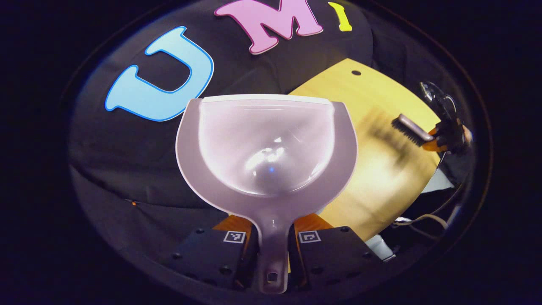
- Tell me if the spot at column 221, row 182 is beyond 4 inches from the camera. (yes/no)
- yes
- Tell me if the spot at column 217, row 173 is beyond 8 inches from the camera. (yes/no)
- no
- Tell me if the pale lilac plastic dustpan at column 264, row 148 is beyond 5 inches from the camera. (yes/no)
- yes
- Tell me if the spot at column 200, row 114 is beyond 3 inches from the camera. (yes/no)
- yes
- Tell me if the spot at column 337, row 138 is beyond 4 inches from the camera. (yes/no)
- yes
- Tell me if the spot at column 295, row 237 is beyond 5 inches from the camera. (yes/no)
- no
